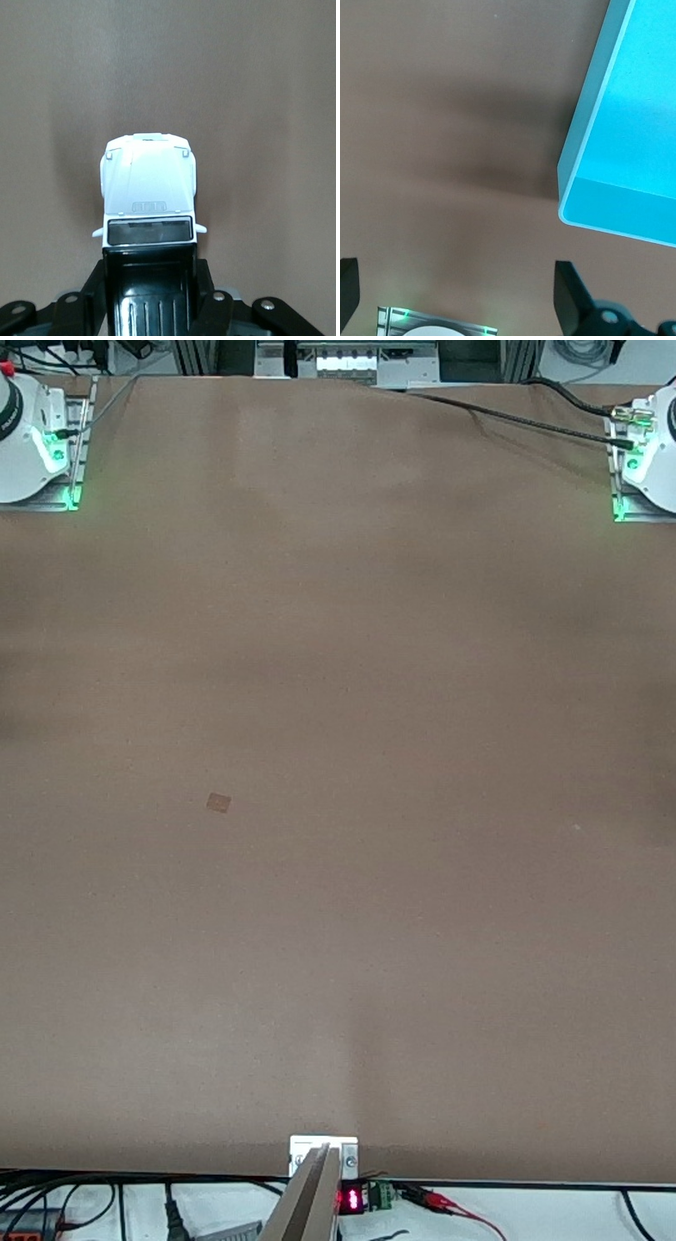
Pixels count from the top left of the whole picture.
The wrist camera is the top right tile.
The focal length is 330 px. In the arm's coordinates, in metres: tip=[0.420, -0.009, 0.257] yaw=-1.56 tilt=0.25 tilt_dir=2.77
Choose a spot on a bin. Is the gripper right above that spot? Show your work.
Bin: at (652, 156)
Going straight down, the gripper lands at: (490, 125)
Gap right in the picture ≈ 0.198 m
Gap up in the picture ≈ -0.036 m
Picture right, in the arm's axes = (cos(yaw), sin(yaw)) = (cos(-1.56), sin(-1.56)) = (0.011, -1.000)
Picture up, in the arm's axes = (-sin(yaw), cos(yaw)) = (1.000, 0.011)
Move = gap right × picture right + gap up × picture up = 0.198 × (0.011, -1.000) + (-0.036) × (1.000, 0.011) = (-0.034, -0.198) m
Goal = tip + move = (0.420, -0.009) + (-0.034, -0.198) = (0.386, -0.207) m
Distance to move = √((-0.034)² + (-0.198)²) = 0.201 m
Lined up (within 0.02 m)? 0.201 ≥ 0.02, so no
